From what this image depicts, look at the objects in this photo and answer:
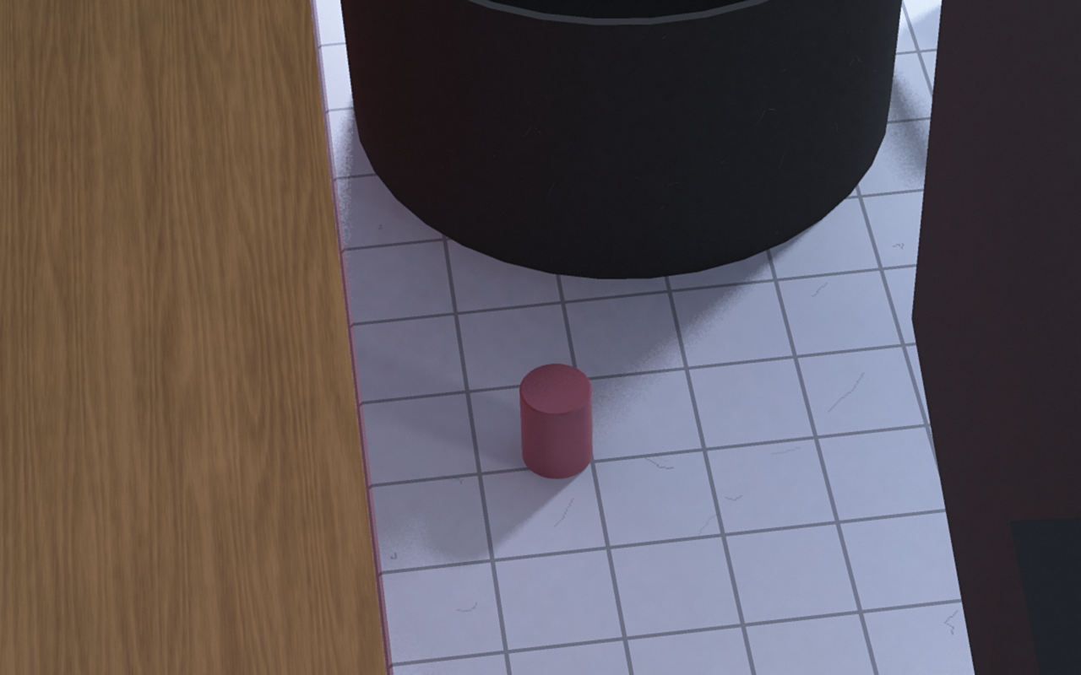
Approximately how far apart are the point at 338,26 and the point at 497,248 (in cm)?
14.0

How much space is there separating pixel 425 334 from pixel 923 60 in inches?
8.82

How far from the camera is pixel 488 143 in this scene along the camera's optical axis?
99.2cm

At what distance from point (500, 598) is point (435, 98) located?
173mm

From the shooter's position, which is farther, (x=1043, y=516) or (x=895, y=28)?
(x=895, y=28)

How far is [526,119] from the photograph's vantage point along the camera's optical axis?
0.98 metres

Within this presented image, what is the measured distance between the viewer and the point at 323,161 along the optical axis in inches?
83.68

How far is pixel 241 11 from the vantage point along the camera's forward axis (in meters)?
2.24

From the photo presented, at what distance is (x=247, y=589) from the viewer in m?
1.86

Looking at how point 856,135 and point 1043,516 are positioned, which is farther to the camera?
point 856,135

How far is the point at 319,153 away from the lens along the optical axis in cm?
213.2

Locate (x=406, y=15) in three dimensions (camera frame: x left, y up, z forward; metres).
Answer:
(0.043, 0.104, 0.975)

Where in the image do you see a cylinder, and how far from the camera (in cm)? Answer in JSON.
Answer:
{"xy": [556, 421], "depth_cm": 94.1}

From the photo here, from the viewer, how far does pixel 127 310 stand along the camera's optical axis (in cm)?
202.7

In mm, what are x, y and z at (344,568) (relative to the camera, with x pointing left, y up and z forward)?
(121, -143, 1866)

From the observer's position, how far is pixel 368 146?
1.06m

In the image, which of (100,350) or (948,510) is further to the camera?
(100,350)

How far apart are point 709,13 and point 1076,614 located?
0.41 metres
